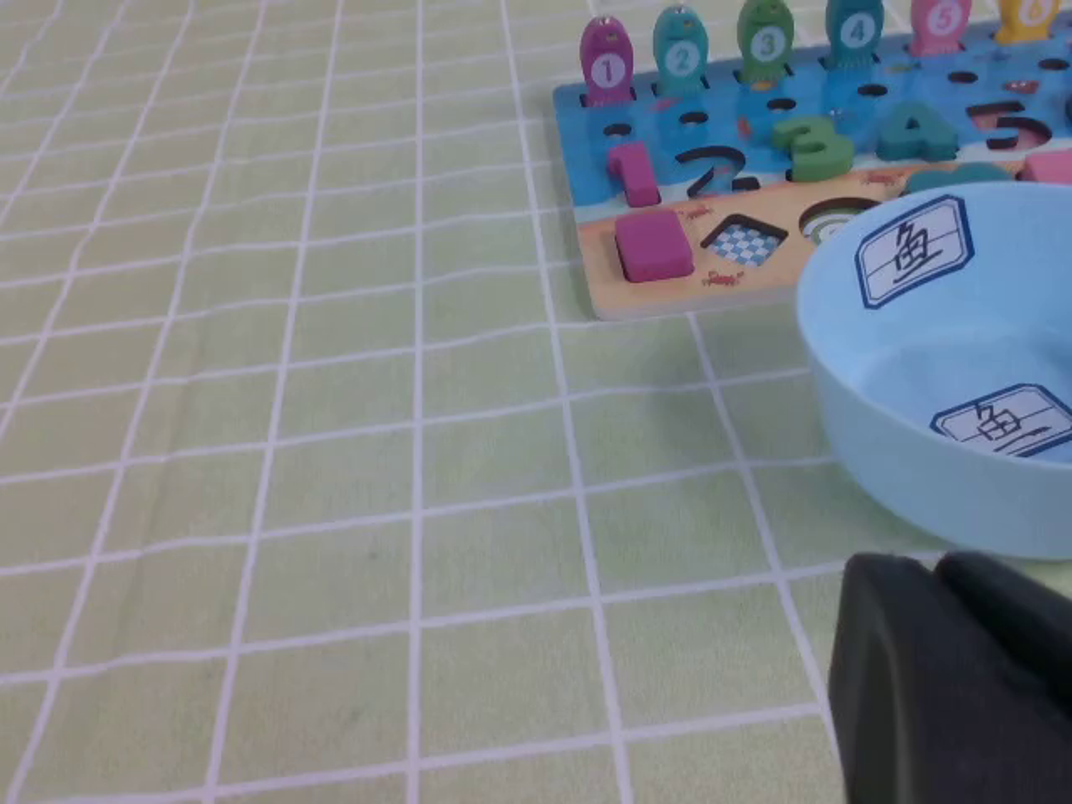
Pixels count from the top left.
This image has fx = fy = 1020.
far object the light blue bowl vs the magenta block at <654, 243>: The magenta block.
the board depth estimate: 38 cm.
